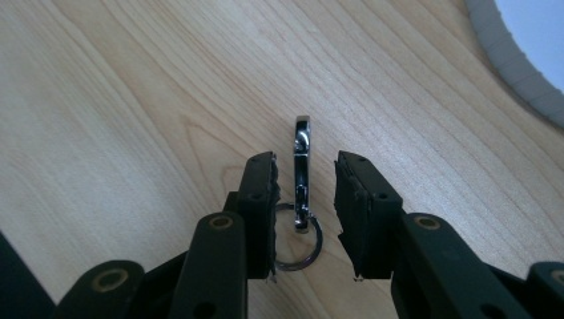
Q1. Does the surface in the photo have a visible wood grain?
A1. Yes, it does.

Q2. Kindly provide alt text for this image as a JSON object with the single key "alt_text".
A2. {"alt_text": "Black gripper fingers positioned on either side of a shiny metal clip with a ring on a light wooden surface"}

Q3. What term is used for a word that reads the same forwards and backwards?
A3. Such a word is called a palindrome.

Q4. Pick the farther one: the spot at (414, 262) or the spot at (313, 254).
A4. The spot at (313, 254).

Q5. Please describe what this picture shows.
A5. The picture shows a shiny metal clip with a ring lying on a light wood-grain surface between two black gripper fingers, with part of a round, pale object in the upper right corner.

